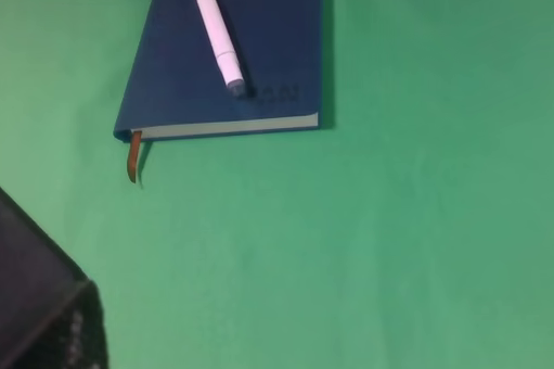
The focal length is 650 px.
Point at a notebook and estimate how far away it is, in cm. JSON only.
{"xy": [279, 24], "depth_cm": 55.9}
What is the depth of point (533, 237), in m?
0.412
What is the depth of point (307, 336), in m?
0.384
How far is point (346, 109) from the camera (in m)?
0.506
